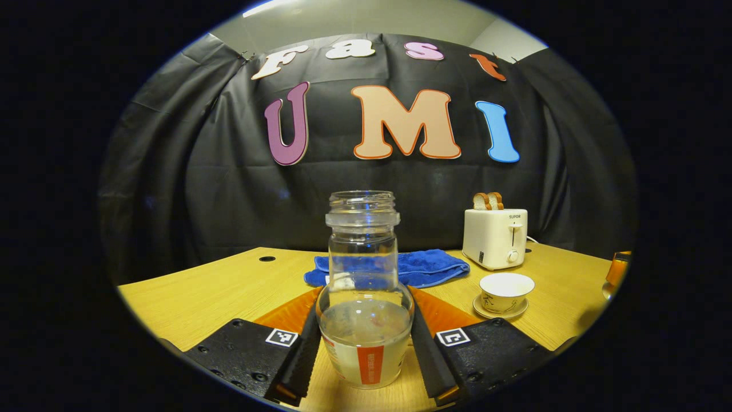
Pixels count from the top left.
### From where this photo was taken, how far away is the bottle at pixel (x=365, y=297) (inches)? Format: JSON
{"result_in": 3.4}

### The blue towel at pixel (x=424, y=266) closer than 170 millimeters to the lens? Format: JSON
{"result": false}

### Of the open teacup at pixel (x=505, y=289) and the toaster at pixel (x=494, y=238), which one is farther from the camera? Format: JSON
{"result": "toaster"}

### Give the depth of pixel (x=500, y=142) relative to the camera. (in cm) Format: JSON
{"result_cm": 48.1}

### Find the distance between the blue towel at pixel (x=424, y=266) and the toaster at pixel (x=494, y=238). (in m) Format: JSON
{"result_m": 0.184}

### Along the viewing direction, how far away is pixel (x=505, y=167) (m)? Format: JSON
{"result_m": 0.489}

